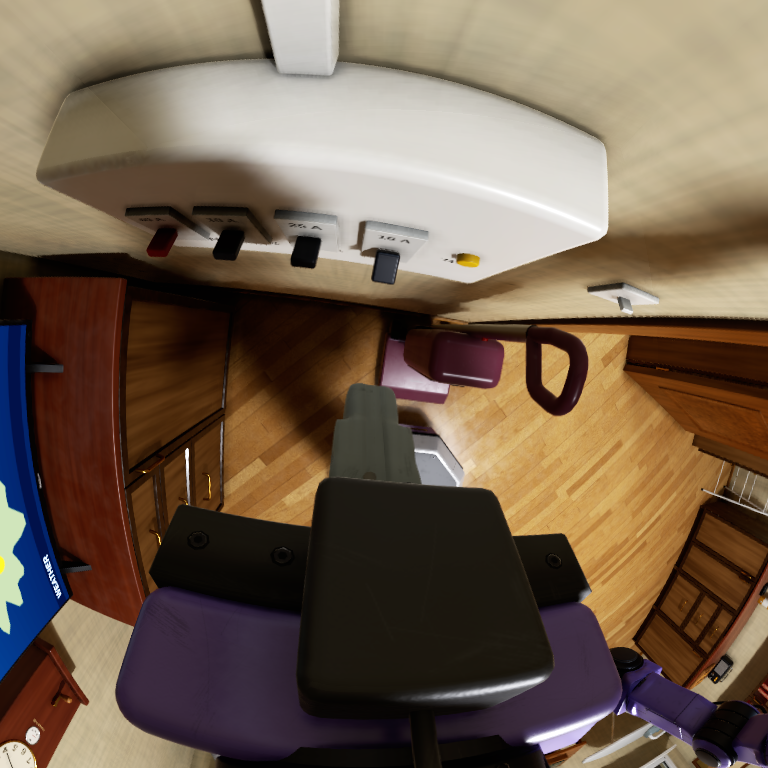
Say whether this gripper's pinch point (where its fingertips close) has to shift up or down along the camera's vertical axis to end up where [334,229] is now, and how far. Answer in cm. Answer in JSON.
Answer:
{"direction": "up", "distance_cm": 10.1}

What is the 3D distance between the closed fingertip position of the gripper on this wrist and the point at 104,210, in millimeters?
218

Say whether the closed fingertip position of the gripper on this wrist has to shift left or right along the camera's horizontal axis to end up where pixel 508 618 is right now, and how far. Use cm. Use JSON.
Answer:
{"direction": "right", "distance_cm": 2.3}

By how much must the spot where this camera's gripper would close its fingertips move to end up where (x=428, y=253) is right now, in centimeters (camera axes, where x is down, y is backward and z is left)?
(-10.4, -7.6, -3.9)

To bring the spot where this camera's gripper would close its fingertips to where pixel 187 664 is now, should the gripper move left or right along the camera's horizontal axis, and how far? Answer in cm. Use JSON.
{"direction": "left", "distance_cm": 2.3}

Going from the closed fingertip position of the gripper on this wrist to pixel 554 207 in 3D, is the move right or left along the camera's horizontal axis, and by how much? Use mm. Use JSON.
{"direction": "right", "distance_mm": 81}

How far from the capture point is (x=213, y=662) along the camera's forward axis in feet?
0.125

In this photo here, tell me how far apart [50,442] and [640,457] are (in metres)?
2.687

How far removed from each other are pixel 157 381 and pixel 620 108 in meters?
0.975

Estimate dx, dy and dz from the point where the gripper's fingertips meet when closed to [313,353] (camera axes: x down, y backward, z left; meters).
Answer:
(-0.141, -1.291, 0.289)

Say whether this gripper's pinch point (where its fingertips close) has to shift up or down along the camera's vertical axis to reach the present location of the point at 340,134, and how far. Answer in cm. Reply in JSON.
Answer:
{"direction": "up", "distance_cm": 10.9}

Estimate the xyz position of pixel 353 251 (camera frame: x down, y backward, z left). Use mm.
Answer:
(-104, -261, 24)

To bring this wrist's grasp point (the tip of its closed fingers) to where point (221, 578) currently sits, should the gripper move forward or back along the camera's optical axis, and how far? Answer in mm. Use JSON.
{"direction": "back", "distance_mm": 105}

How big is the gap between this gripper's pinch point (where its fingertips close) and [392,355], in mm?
1252

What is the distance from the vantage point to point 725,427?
1.208 meters

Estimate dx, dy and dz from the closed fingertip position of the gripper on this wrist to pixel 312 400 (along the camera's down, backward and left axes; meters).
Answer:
(0.059, -1.320, 0.299)

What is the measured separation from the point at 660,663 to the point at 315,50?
3930 mm

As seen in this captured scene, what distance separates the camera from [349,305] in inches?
55.36

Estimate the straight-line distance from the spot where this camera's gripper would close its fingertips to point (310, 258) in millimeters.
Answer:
103

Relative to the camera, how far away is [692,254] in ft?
0.678
